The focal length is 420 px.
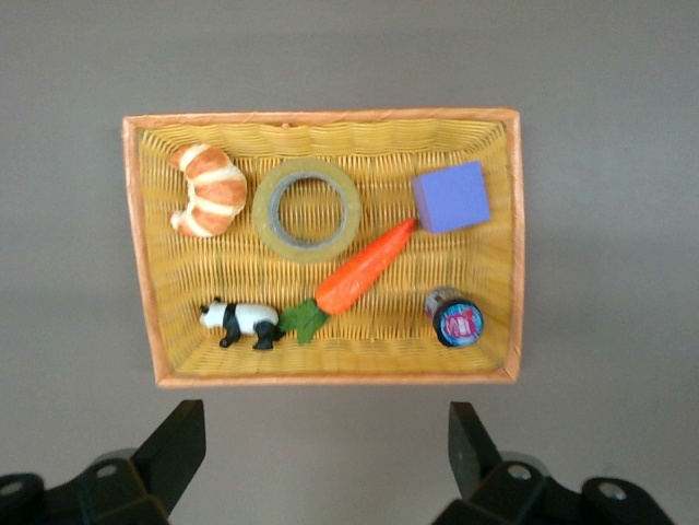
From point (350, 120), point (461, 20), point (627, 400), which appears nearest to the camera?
point (350, 120)

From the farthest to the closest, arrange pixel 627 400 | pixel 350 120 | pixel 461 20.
1. pixel 627 400
2. pixel 461 20
3. pixel 350 120

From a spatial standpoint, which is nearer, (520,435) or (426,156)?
(426,156)

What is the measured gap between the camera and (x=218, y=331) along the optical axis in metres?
0.50

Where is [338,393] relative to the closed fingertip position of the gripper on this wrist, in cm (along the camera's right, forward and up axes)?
(-0.8, 36.1, -9.4)

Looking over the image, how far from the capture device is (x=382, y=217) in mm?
493

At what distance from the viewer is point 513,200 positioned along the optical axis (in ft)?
1.40

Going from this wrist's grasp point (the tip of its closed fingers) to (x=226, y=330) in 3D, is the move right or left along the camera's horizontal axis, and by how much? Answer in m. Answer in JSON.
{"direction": "left", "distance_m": 0.135}

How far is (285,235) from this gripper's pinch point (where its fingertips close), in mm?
324

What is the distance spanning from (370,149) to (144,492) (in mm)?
422

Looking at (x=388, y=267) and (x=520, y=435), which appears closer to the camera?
(x=388, y=267)

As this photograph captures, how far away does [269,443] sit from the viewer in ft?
1.75

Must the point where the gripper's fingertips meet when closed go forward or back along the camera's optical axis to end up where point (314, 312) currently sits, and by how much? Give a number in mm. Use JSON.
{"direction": "forward", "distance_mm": 311}

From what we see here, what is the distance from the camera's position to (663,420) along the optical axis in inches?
20.89

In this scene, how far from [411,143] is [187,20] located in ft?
0.92

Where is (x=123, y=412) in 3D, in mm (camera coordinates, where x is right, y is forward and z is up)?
(-288, 528, -183)

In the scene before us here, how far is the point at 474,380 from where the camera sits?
45.8 centimetres

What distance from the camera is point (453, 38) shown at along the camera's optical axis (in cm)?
46.3

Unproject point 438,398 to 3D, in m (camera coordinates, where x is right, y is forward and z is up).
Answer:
(0.106, 0.526, -0.164)

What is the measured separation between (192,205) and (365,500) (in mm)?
424

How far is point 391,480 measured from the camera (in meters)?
0.54

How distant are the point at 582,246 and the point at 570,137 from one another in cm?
12.7

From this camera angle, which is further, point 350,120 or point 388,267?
point 388,267

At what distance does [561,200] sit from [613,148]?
0.08 m

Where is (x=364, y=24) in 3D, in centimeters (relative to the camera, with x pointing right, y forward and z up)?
(1.2, 46.1, 26.6)

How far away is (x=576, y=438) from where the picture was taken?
53.4 centimetres

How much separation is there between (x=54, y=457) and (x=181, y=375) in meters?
0.24
